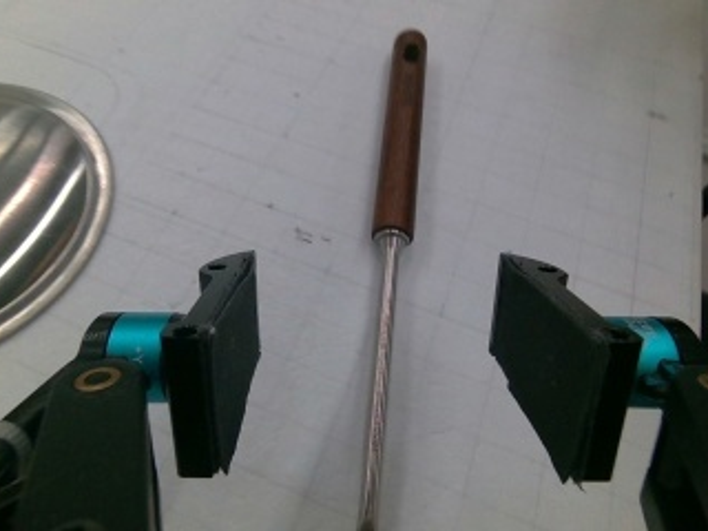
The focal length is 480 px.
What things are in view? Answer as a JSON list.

["utensil with wooden handle and metal shaft", "round shiny metal object", "black and teal gripper fingers", "white table surface"]

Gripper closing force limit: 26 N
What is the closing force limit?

26 N

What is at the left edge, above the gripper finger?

A shiny, round metal dish or lid

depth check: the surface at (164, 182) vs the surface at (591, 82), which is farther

the surface at (591, 82)

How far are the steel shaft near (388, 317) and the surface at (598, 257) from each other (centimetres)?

9.7 cm

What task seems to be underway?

Picking up a wooden-handled utensil

